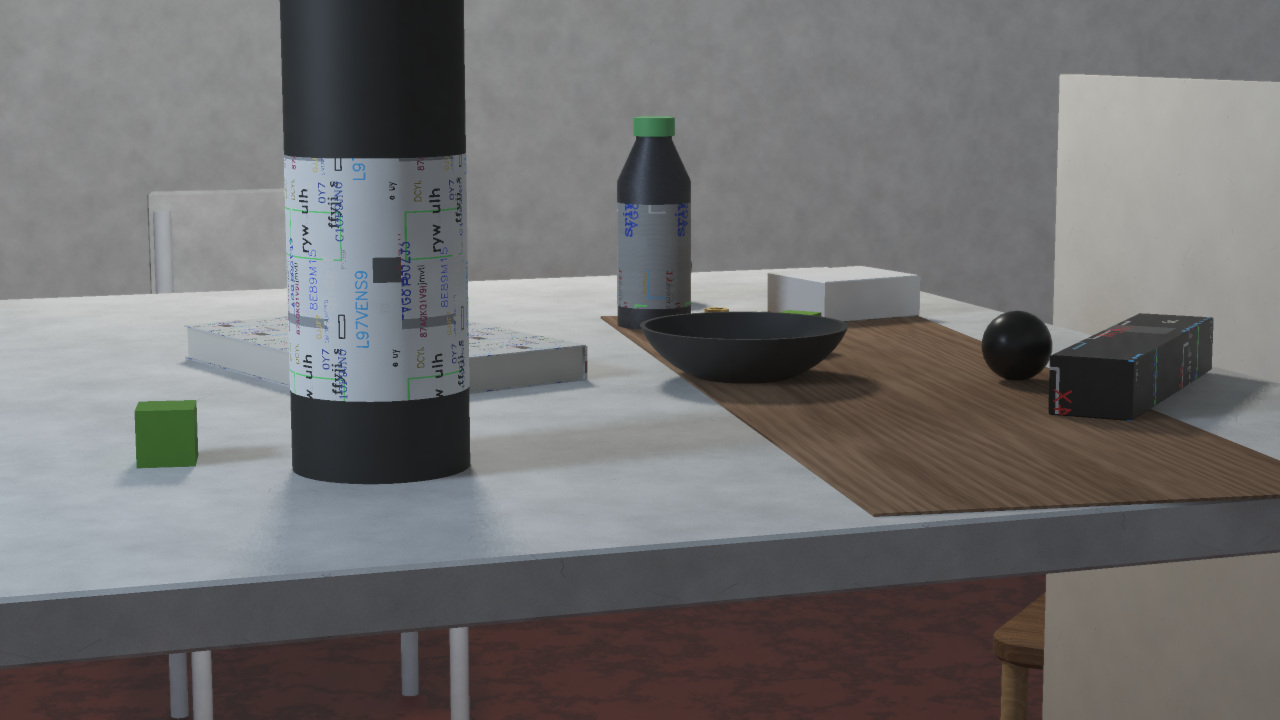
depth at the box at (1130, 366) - 118 cm
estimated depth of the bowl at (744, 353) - 128 cm
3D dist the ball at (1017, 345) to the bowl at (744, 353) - 17 cm
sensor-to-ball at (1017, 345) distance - 130 cm
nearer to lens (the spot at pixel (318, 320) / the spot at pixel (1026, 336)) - The spot at pixel (318, 320)
